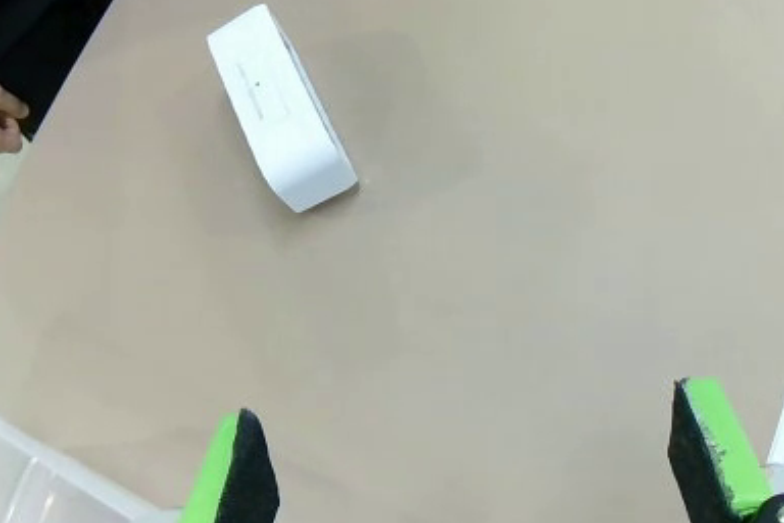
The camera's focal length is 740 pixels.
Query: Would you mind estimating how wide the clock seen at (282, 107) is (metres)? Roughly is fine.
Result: 0.05 metres
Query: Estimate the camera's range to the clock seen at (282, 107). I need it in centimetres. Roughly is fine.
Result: 45 centimetres
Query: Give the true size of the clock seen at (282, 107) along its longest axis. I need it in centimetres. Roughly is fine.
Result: 14 centimetres
